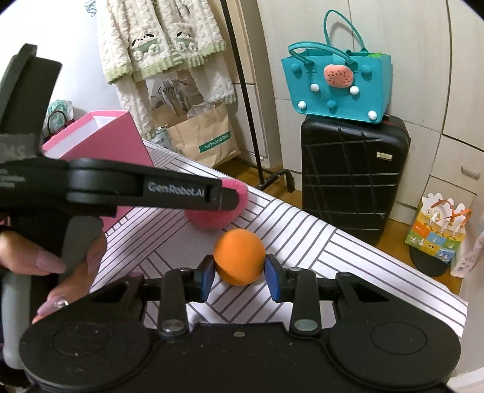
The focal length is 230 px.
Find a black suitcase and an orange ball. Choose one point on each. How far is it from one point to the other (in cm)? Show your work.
Black suitcase: pixel (353, 163), depth ≈ 59.8 cm
Orange ball: pixel (239, 254), depth ≈ 13.9 cm
Offset in the image plane ≈ 37.9 cm
Depth offset = 59.8 − 13.9 = 45.9 cm
Straight-line distance = √(offset in the image plane² + depth offset²) = √(37.9² + 45.9²) = 59.5 cm
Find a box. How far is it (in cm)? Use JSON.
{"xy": [101, 134], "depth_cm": 19.2}
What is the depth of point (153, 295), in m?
0.10
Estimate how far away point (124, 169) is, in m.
0.08
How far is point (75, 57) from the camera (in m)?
0.85
